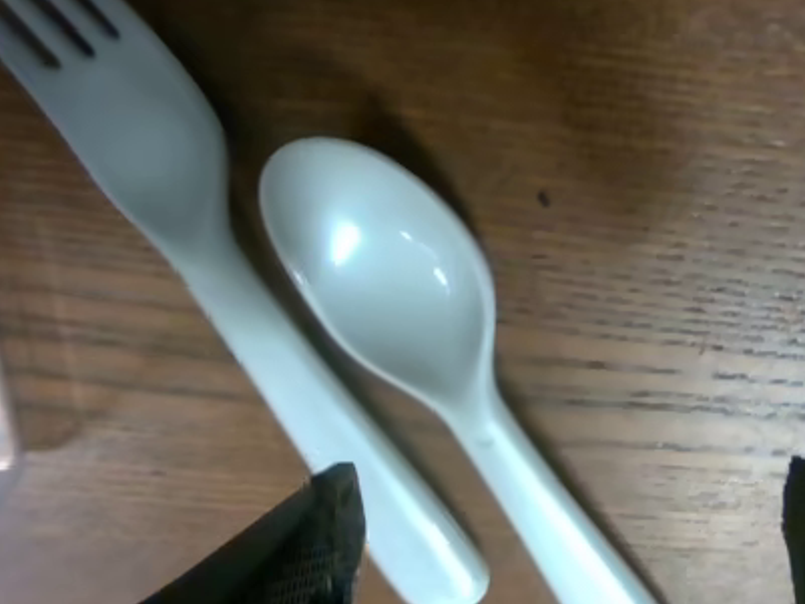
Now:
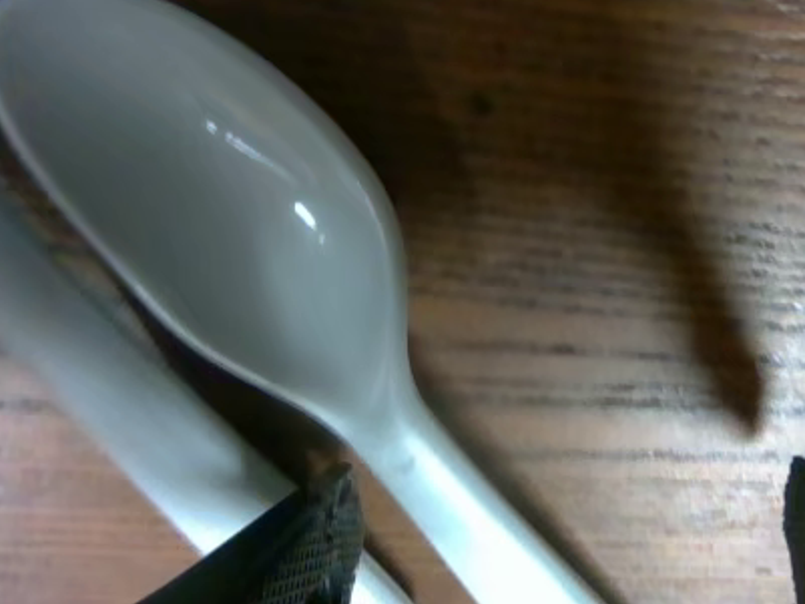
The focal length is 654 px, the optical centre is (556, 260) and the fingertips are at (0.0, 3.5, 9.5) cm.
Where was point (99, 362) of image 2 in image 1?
[289, 364]
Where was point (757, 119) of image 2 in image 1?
[730, 210]
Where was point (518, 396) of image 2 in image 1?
[565, 398]
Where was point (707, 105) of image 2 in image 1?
[697, 201]
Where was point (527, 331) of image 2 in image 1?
[572, 351]
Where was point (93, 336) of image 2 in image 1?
[290, 347]
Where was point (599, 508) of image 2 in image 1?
[622, 487]
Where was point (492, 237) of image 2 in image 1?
[550, 285]
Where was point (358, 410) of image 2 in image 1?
[457, 403]
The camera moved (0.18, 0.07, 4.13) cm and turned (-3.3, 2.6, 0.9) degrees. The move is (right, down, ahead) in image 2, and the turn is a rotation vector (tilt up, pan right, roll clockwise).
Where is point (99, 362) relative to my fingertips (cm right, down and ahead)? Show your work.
Same point in image 1: (289, 364)
Lens distortion: small
With the camera's turn undone = (289, 364) rotated by (3.3, -2.6, -0.9) degrees = (257, 332)
Shift in x = 257 - 99 = 158 px
Pixels from centre = 257 - 556 = -299 px
Depth = (focal length * move right - pixels from centre * move ahead) / shift = (654 * 0.18 - (-299) * 4.13) / 158 = (117.72 - (-1234.87)) / 158 = 1352.59 / 158 = 8.6 cm
Right of the camera = (x - centre x) * depth / focal length = (99 - 556) * 8.6 / 654 = -6.0 cm
Down from the camera = (y - centre y) * depth / focal length = (362 - 260) * 8.6 / 654 = 1.3 cm
From the fingertips = (right, down, depth) - fingertips = (-6.0, 1.3, 8.6) - (0.0, 3.5, 9.5) = (-6.0, -2.2, -0.9) cm
Between the fingers? no
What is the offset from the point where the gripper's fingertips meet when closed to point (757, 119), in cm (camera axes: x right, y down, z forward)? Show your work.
Same point in image 1: (730, 210)
Lens distortion: small
With the camera's turn undone = (730, 210) rotated by (3.3, -2.6, -0.9) degrees = (698, 170)
Shift in x = 698 - 757 = -59 px
Pixels from centre = 698 - 556 = 142 px
Depth = (focal length * move right - pixels from centre * move ahead) / shift = (654 * 0.18 - 142 * 4.13) / (-59) = (117.72 - 586.46) / (-59) = -468.74 / (-59) = 7.9 cm
Right of the camera = (x - centre x) * depth / focal length = (757 - 556) * 7.9 / 654 = 2.4 cm
Down from the camera = (y - centre y) * depth / focal length = (119 - 260) * 7.9 / 654 = -1.7 cm
From the fingertips = (right, down, depth) - fingertips = (2.4, -1.7, 7.9) - (0.0, 3.5, 9.5) = (2.4, -5.2, -1.6) cm
Between the fingers? no
